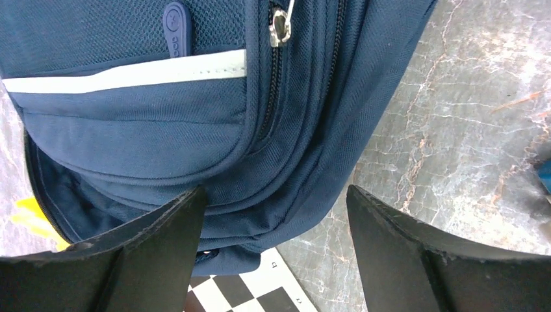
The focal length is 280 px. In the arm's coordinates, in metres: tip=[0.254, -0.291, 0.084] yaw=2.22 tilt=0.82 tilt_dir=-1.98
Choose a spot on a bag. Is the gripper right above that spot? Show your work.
Bag: at (223, 94)
Where the gripper would land: (276, 192)
Error right in the image ≈ -0.011 m
Error up in the image ≈ 0.051 m
Image right, in the arm's axes = (cos(yaw), sin(yaw)) = (cos(2.22), sin(2.22)) = (-0.605, 0.797)
Image up, in the arm's axes = (-sin(yaw), cos(yaw)) = (-0.797, -0.605)
Move = error right × image right + error up × image up = -0.011 × (-0.605, 0.797) + 0.051 × (-0.797, -0.605) = (-0.034, -0.040) m
New position = tip + move = (0.254, -0.291) + (-0.034, -0.040) = (0.220, -0.331) m
Distance to move = √((-0.034)² + (-0.040)²) = 0.052 m
Lined up (within 0.02 m)? 0.052 ≥ 0.02, so no
